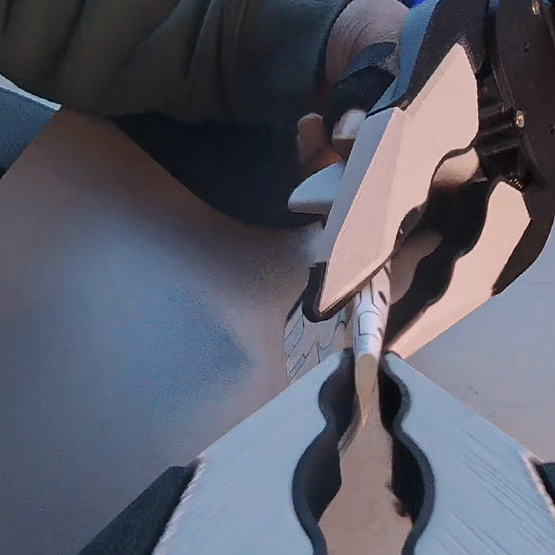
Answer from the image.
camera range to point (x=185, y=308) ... 29.3 centimetres
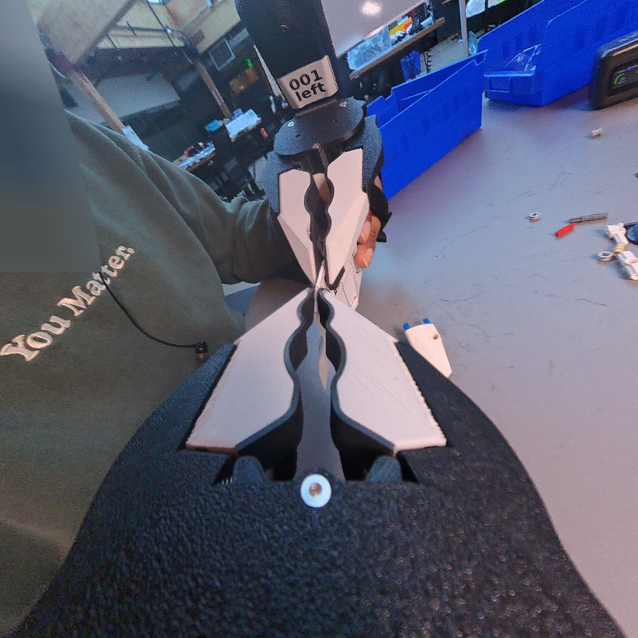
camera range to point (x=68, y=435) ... 18.9 centimetres
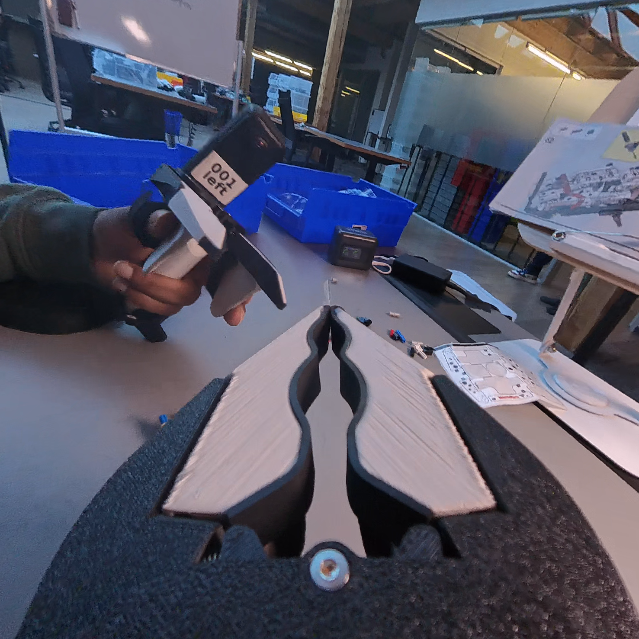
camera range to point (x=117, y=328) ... 33.9 centimetres
